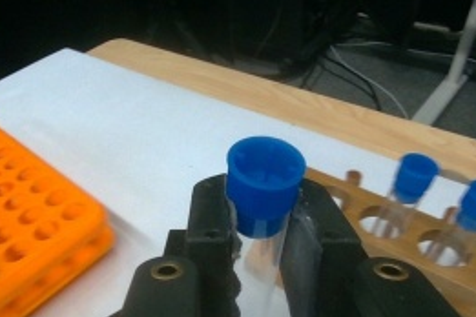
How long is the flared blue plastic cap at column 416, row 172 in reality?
~2.1 cm

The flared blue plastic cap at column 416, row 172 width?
~1.4 cm

